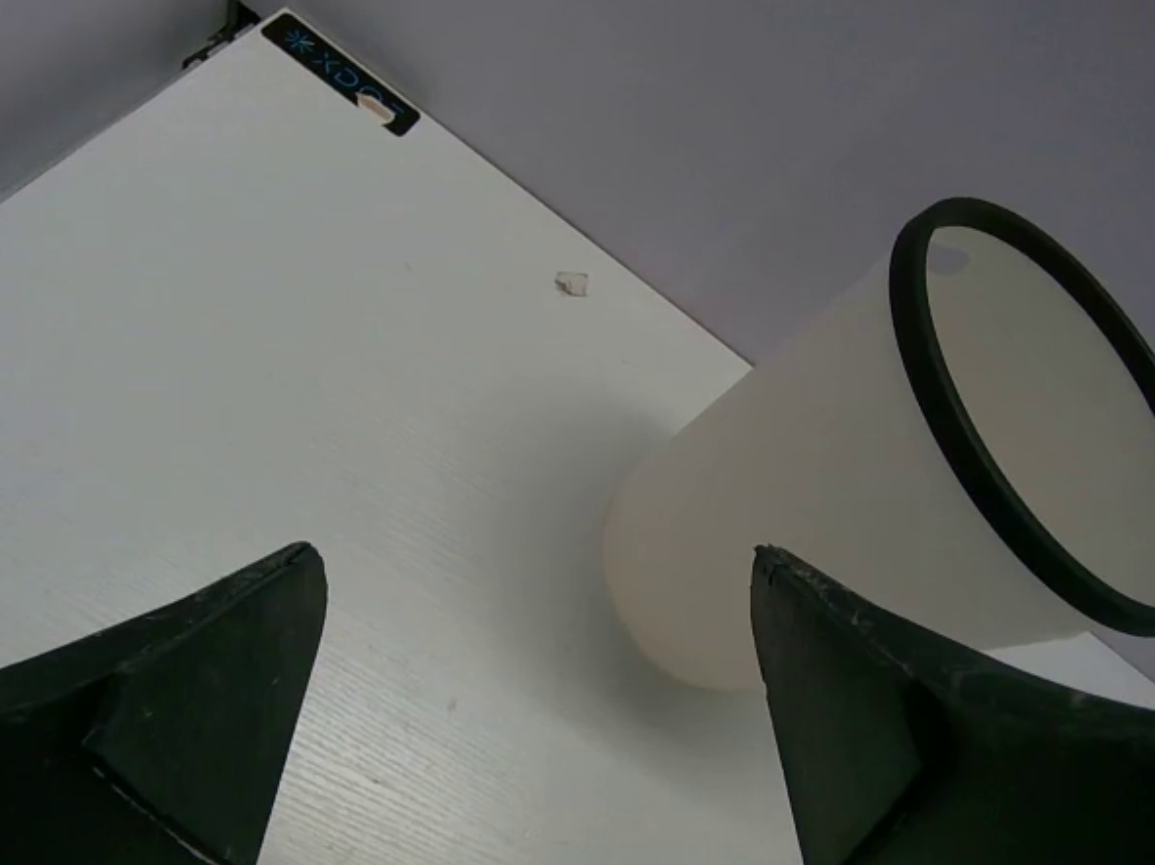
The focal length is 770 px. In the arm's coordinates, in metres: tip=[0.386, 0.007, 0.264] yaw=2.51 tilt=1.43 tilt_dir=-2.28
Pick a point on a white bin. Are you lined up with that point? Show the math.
White bin: at (970, 444)
Spot straight below the gripper: (262, 756)
Gap right in the image ≈ 0.160 m
Gap up in the image ≈ 0.077 m
Image right, in the arm's axes = (cos(yaw), sin(yaw)) = (cos(2.51), sin(2.51)) = (-0.807, 0.590)
Image up, in the arm's axes = (-sin(yaw), cos(yaw)) = (-0.590, -0.807)
Move = gap right × image right + gap up × image up = 0.160 × (-0.807, 0.590) + 0.077 × (-0.590, -0.807) = (-0.175, 0.032) m
Target = tip + move = (0.386, 0.007) + (-0.175, 0.032) = (0.211, 0.039) m
Length of the move = √((-0.175)² + 0.032²) = 0.178 m
Lined up (within 0.02 m)? 0.178 ≥ 0.02, so no
